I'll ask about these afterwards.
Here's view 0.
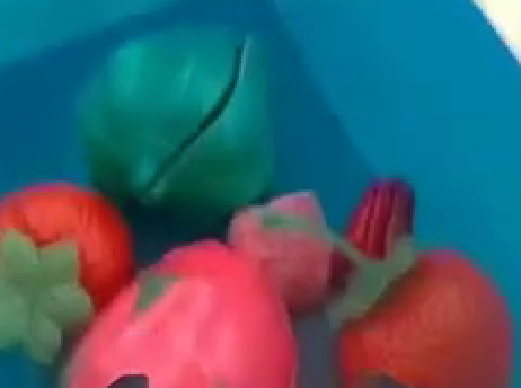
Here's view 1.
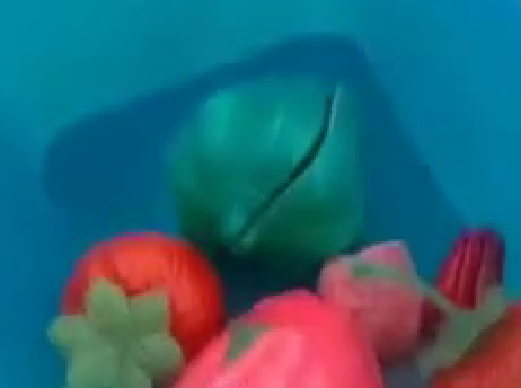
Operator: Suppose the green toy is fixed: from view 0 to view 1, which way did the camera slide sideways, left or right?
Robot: Left.
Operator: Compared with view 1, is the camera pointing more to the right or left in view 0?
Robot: Right.
